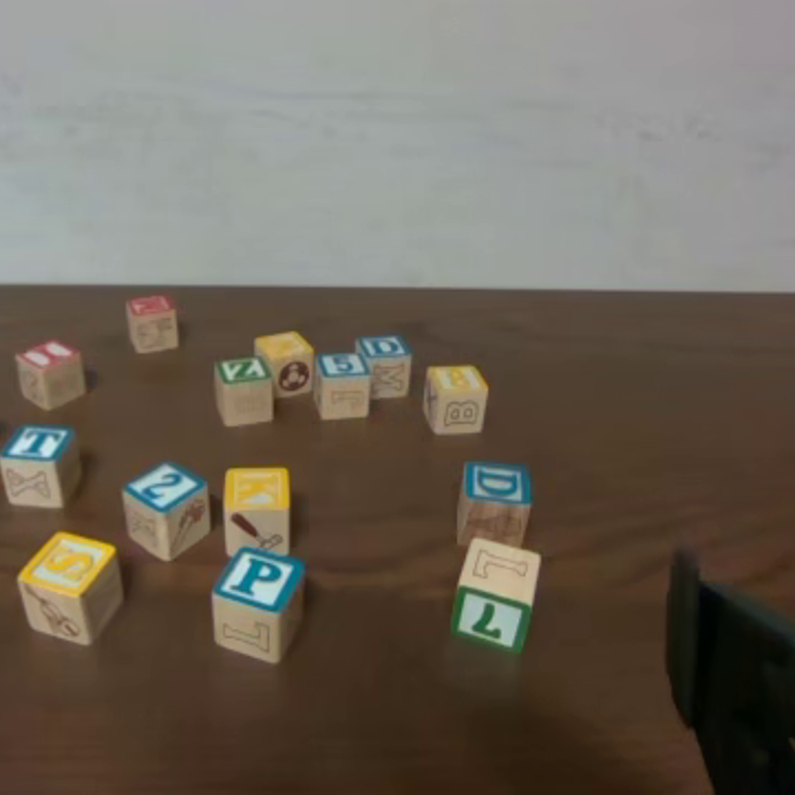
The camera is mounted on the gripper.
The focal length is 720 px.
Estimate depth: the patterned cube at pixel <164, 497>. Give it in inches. The patterned cube at pixel <164, 497> lies at roughly 13 in from the camera.
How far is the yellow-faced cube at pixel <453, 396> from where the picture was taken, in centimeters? The yellow-faced cube at pixel <453, 396> is at a depth of 43 cm.
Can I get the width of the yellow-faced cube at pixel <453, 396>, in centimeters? To grasp the yellow-faced cube at pixel <453, 396>, the gripper must open about 4 cm.
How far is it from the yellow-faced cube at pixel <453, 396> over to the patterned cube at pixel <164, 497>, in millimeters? Measured point to point, the yellow-faced cube at pixel <453, 396> and the patterned cube at pixel <164, 497> are 185 mm apart.
